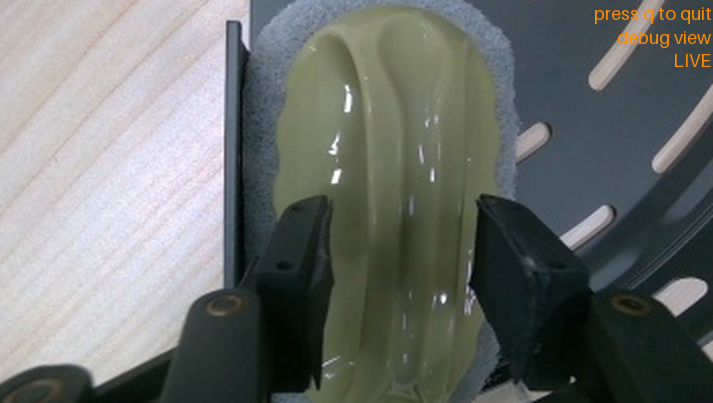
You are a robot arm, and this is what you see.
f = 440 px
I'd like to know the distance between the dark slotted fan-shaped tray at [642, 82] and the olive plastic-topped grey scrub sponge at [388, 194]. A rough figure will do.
Around 0.12 m.

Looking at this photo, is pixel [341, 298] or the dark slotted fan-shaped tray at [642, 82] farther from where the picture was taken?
The dark slotted fan-shaped tray at [642, 82].

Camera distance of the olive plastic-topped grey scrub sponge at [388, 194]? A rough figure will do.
Around 0.09 m.

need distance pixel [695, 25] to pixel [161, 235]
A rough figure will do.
Around 0.20 m.

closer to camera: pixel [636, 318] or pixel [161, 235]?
Pixel [636, 318].

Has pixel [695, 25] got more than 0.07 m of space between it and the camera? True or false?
True.

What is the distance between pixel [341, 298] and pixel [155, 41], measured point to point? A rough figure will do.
Around 0.10 m.

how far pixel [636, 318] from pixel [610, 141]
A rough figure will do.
Around 0.11 m.

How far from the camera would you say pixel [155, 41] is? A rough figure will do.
Around 0.14 m.

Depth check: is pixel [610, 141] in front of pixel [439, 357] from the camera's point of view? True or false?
False.

